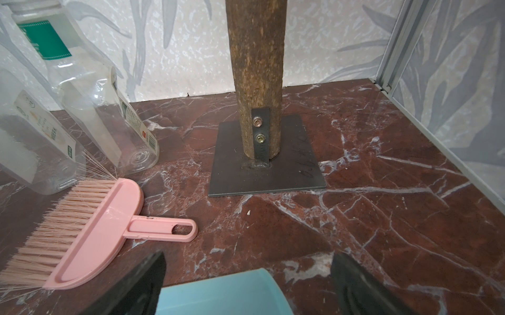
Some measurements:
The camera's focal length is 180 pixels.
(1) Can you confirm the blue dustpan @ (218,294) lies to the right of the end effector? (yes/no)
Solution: no
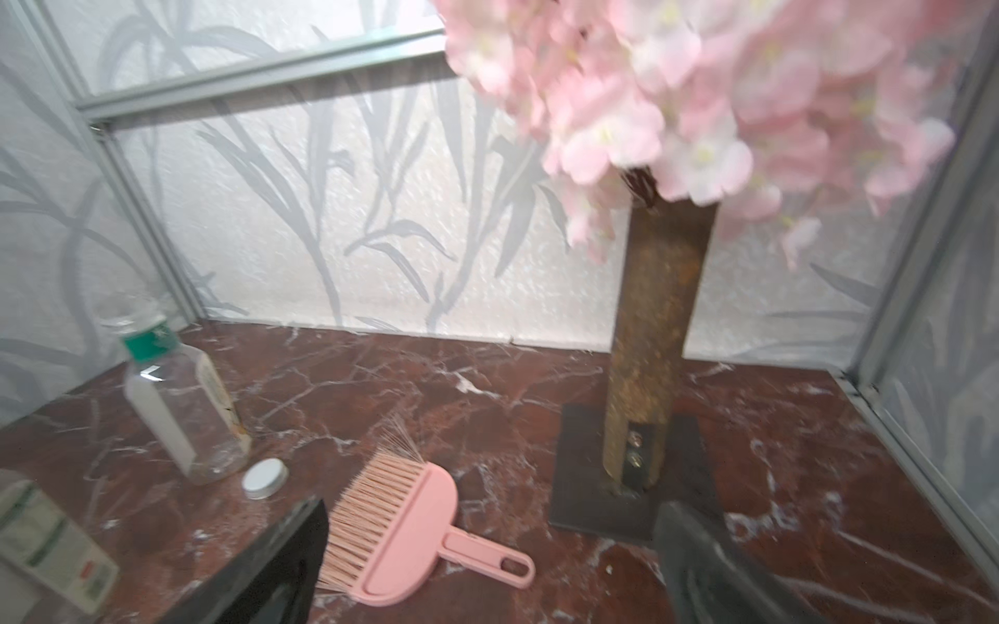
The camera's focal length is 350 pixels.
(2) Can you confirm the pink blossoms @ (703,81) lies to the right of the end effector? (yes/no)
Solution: yes
